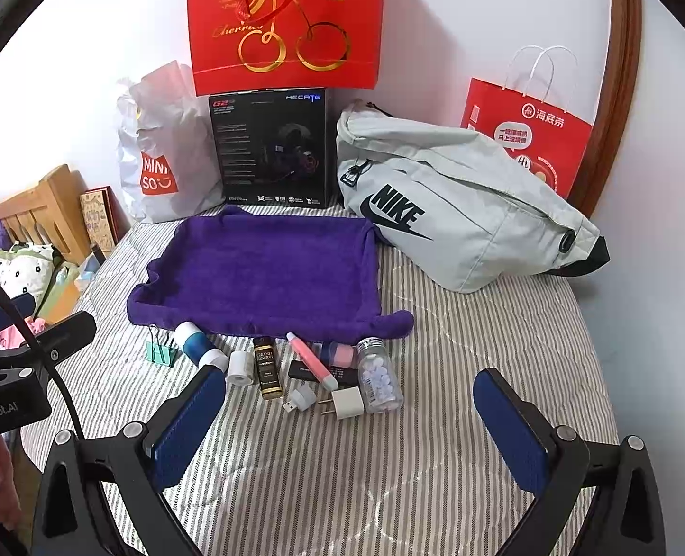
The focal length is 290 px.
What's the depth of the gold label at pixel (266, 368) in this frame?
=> About 30.9 cm.
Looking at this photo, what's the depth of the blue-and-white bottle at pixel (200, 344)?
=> About 30.1 cm.
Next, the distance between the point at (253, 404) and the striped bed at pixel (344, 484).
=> About 12.9 cm.
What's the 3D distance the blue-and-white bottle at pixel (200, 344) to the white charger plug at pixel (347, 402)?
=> About 17.7 cm.
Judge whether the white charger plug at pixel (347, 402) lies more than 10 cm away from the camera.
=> Yes.
